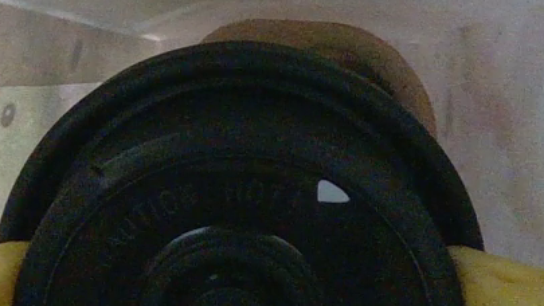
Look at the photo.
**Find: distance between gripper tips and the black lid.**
about 1.0 inches

